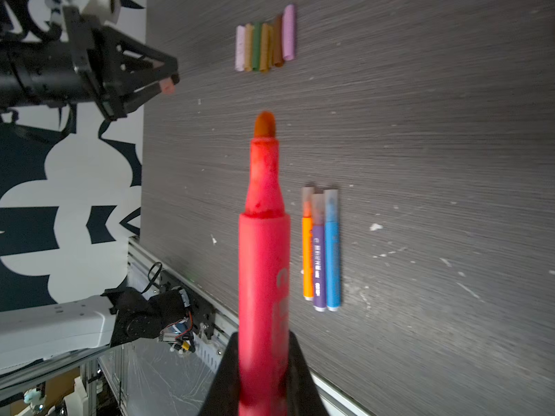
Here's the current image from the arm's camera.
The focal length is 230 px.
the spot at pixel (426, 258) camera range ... 230 millimeters
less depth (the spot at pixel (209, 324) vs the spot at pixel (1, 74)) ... The spot at pixel (1, 74)
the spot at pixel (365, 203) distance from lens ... 261 millimeters
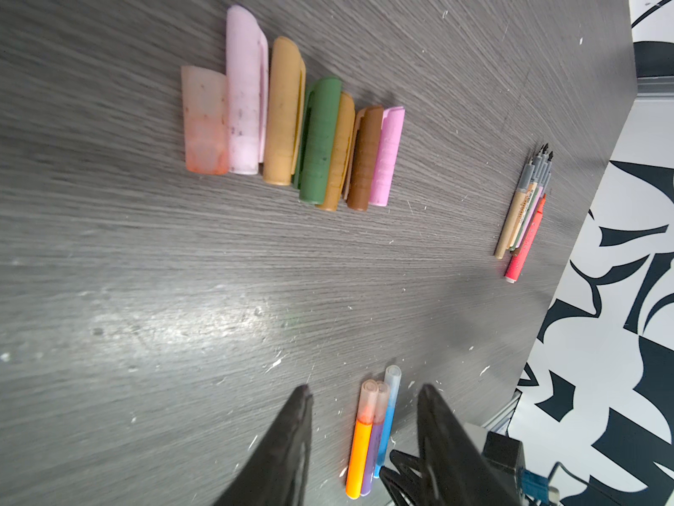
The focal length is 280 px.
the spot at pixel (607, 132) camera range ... 479 millimeters
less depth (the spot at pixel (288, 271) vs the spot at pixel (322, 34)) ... The spot at pixel (322, 34)
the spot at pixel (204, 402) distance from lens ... 172 millimeters
